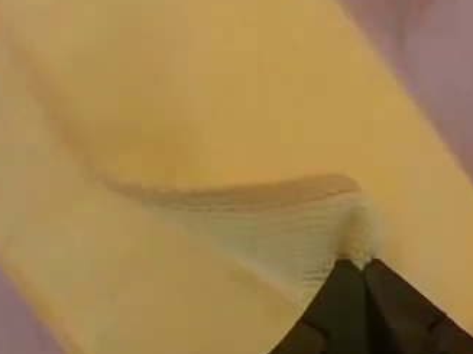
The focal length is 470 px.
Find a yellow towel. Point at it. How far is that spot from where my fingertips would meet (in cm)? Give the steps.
Where the fingertips would meet: pixel (350, 278), depth ≈ 10.9 cm
Yellow towel: pixel (138, 91), depth ≈ 19.0 cm
Ahead = object depth − fingertip depth = 19.0 − 10.9 = 8.1 cm
Right of the fingertips ≈ -7.8 cm
Down from the fingertips ≈ -6.2 cm
Straight-line distance = √(ahead² + right² + down²) = √(8.1² + (-7.8)² + (-6.2)²) = 12.8 cm
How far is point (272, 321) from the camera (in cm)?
18.4
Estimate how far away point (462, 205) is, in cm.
17.5
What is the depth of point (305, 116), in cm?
18.2
